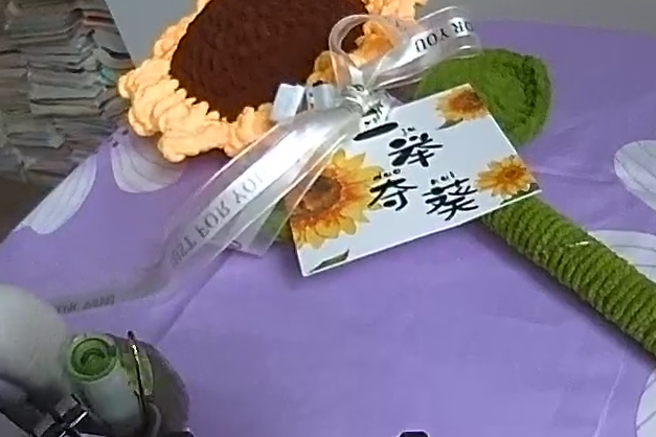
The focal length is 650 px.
Name the side of the printed card at x=429, y=165 where the crocheted sunflower isn't, left or right. right
Along the image's horizontal, which way should someone push the printed card at x=429, y=165 to move it toward the crocheted sunflower, left or right? left
